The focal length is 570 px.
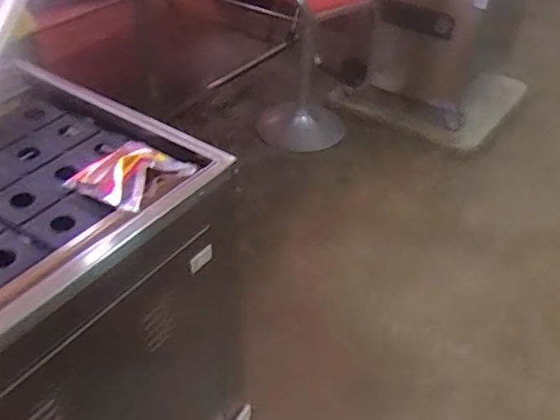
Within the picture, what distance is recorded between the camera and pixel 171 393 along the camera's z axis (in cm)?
108.9

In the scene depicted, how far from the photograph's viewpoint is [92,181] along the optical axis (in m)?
0.86

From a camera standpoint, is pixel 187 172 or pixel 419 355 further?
pixel 419 355

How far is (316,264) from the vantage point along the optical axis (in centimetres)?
193.2

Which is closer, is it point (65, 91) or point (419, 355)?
point (65, 91)

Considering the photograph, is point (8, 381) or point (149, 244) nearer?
point (8, 381)

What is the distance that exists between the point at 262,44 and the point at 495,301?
5.036 ft

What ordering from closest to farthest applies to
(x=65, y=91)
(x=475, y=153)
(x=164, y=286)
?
(x=164, y=286) → (x=65, y=91) → (x=475, y=153)

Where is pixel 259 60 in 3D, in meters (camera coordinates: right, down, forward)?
(-0.092, -0.679, 2.596)

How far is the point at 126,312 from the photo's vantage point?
807mm

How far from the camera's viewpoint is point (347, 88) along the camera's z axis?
2.68 m

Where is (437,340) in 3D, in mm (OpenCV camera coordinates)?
(478, 397, 1734)

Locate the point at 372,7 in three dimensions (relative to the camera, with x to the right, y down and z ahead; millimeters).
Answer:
(387, -849, 2386)

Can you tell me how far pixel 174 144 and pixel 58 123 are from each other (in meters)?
0.22

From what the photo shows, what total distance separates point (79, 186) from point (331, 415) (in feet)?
3.36

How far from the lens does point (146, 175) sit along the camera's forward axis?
0.85 m

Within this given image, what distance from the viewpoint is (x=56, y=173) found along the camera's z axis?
0.93m

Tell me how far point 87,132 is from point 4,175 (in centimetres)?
15.8

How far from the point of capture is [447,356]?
5.555ft

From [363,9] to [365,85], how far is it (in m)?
0.32

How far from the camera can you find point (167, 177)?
86.3cm

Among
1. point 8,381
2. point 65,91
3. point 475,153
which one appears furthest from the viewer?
point 475,153

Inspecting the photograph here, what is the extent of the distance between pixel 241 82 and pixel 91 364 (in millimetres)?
1979
